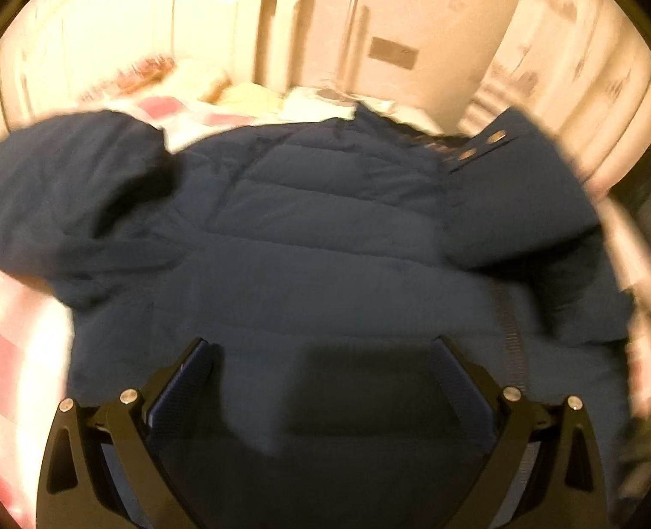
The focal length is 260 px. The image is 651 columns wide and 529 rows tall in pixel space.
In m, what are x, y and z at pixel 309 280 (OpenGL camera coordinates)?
(-0.009, -0.009, -0.145)

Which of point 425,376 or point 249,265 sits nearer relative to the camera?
point 425,376

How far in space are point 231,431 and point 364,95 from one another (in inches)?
41.07

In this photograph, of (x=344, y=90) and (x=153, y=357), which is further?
(x=344, y=90)

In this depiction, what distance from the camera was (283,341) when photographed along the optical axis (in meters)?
0.122

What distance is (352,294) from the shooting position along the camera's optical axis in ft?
0.473

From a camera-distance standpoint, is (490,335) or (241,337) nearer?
(241,337)

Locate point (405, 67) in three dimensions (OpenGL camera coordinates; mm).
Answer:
(296, 723, -732)

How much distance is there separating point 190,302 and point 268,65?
36.74 inches

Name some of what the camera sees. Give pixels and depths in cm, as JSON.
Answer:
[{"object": "navy quilted jacket", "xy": [322, 225], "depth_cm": 17.0}]

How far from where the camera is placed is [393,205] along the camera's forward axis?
19.4 centimetres

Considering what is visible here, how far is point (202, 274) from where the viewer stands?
13.4 cm

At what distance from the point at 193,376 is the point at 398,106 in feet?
3.291

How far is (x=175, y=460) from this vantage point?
2.89 inches

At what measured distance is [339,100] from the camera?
729 millimetres

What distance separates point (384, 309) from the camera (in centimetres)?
14.2

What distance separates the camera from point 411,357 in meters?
0.127

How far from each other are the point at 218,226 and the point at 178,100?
0.857 ft
